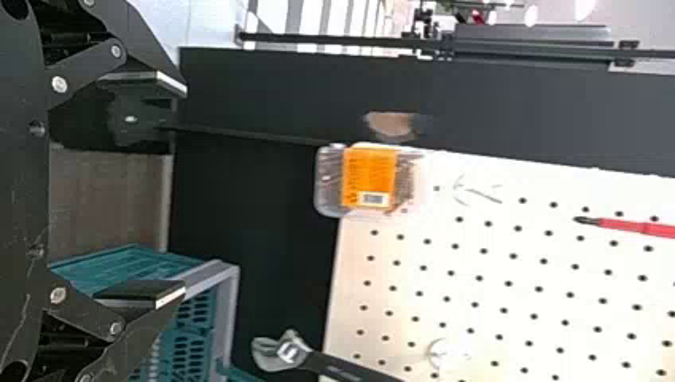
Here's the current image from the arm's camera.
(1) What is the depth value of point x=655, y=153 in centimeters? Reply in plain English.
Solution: In this image, the depth of point x=655, y=153 is roughly 34.0 cm.
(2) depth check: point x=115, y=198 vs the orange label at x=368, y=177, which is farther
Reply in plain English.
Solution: Between the orange label at x=368, y=177 and point x=115, y=198, the one that lies farther from the camera is point x=115, y=198.
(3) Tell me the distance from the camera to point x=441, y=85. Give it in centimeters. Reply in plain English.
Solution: The distance between the lens and point x=441, y=85 is 39.0 cm.
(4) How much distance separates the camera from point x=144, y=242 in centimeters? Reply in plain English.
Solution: In this image, the depth of point x=144, y=242 is roughly 46.8 cm.
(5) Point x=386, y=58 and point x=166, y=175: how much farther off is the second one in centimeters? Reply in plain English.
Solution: Compared with point x=386, y=58, point x=166, y=175 is farther from the lens by 8.6 cm.
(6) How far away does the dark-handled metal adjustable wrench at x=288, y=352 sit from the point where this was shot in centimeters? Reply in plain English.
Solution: The camera's distance to the dark-handled metal adjustable wrench at x=288, y=352 comes out to 31.5 cm.
